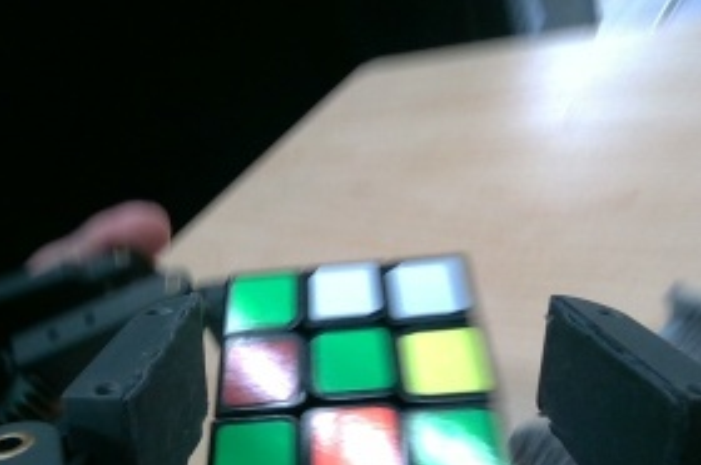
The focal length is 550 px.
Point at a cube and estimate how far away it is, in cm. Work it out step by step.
Pixel: (351, 373)
Edges: (310, 366), (393, 361)
Size in the image = √((393 − 310)² + (366 − 361)²) = 83 px
True size ≈ 2.0 cm
Depth = focal length × true size ÷ size in the image = 550 × 2.0 ÷ 83 = 13.3 cm
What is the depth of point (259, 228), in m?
0.501
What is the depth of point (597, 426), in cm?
8.4
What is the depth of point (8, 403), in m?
0.138
